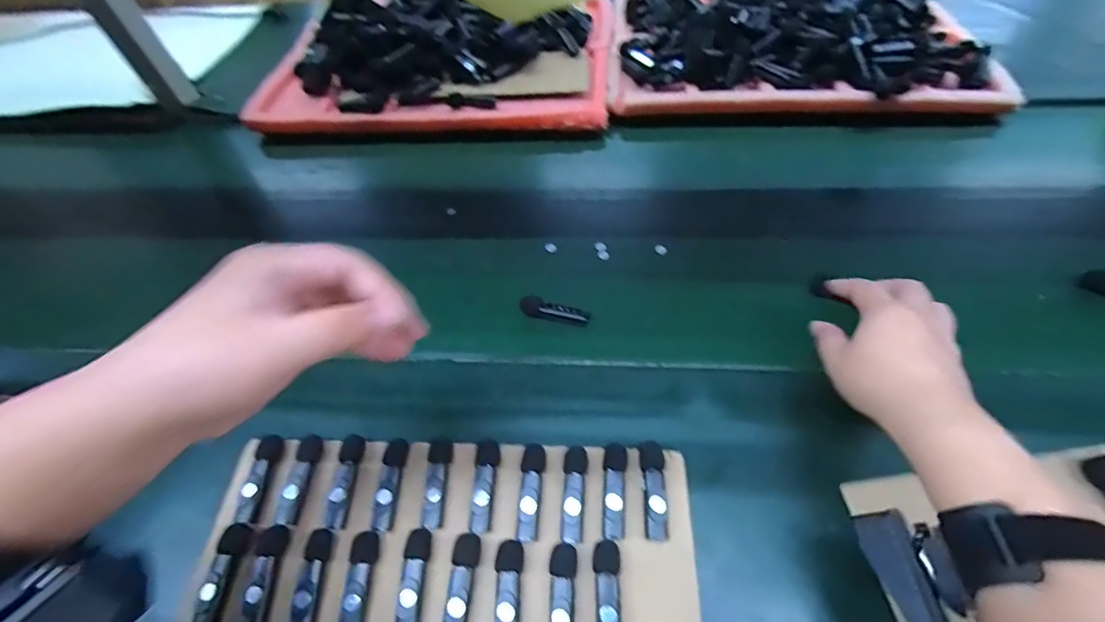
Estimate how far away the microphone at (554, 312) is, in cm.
45.4
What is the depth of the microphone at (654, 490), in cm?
34.3
